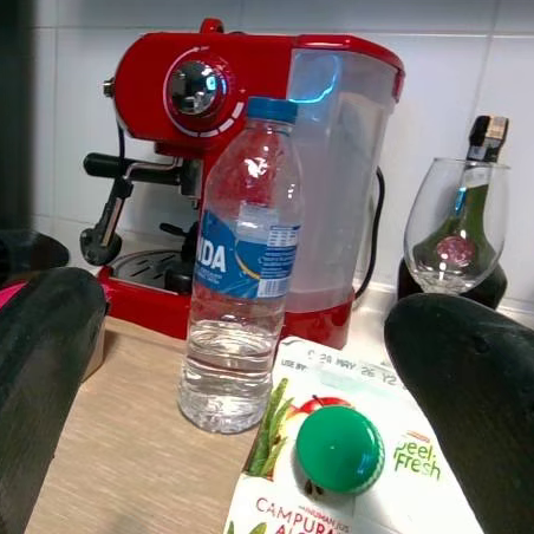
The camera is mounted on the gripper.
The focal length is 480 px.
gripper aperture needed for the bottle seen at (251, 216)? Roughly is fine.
0.06 metres.
